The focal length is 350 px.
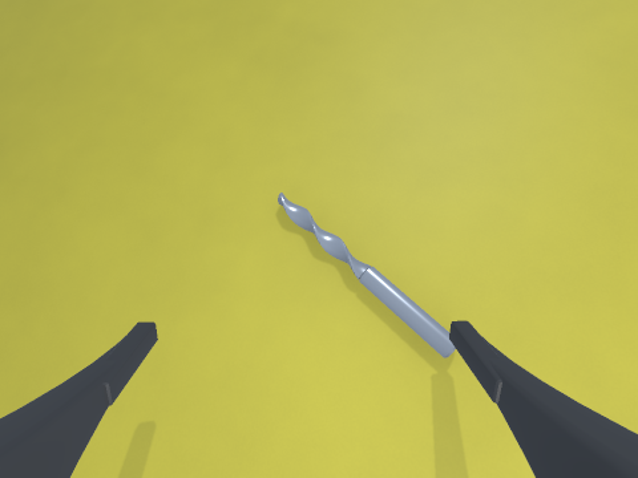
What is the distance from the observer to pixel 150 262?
15.9cm

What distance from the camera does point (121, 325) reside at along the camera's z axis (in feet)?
0.490

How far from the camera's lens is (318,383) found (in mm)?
130

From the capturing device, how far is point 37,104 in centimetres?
21.3

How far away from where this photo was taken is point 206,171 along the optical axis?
175mm

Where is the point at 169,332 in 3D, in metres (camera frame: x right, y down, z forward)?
(-0.063, 0.039, 0.145)

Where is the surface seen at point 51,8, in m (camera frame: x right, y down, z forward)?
(-0.196, -0.169, 0.252)

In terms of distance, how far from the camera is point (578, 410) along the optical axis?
7.2 cm

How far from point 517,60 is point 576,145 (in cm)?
5.4

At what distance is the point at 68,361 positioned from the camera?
146 millimetres

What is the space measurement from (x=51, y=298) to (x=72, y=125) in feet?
0.344

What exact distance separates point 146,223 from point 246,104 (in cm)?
8.2

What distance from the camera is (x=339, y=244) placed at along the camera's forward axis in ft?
0.470

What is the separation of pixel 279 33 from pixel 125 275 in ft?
0.526

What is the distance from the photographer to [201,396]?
0.134 m

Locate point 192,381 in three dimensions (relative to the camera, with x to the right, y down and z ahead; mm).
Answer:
(-50, 56, 136)
